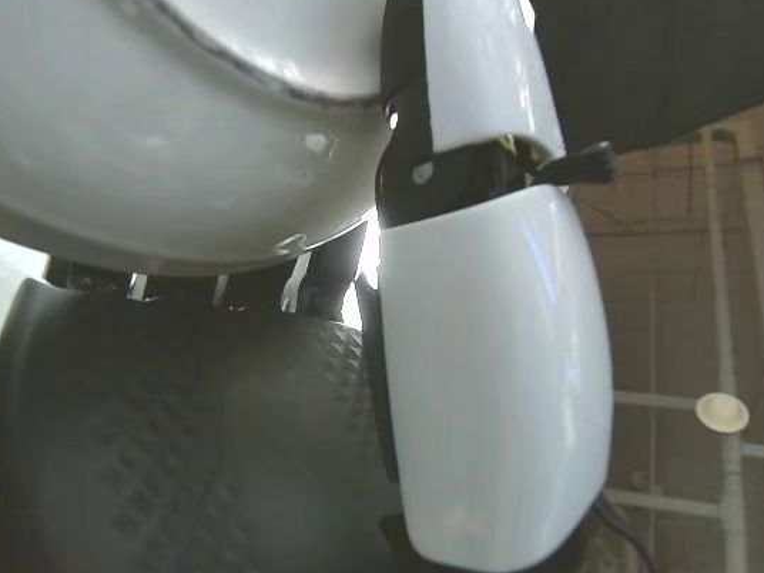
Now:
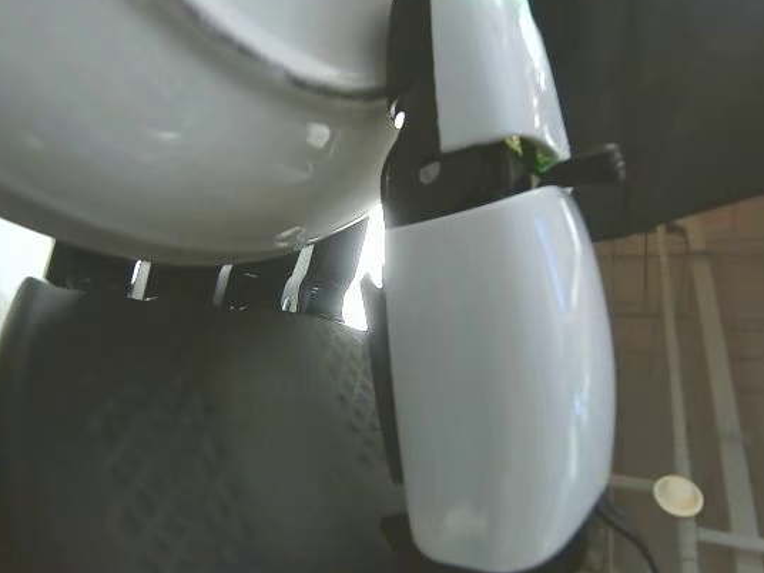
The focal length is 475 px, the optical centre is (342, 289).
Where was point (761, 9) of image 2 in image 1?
out of view
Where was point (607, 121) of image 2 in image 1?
[642, 12]
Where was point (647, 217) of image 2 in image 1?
[689, 119]
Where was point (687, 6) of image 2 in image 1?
out of view
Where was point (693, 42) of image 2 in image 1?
out of view
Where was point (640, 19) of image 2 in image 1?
out of view
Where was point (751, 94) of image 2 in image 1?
out of view
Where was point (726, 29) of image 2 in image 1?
out of view
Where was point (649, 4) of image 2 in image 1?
out of view
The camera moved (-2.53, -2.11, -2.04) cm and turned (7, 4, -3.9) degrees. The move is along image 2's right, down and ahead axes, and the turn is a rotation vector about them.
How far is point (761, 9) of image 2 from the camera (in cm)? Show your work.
In image 1: out of view, so can't triangulate
Depth by eye ≈ 82.5 cm
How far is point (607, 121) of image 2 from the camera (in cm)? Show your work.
In image 1: (642, 12)
Lens distortion: too large to triangulate
Depth by eye ≈ 97.5 cm
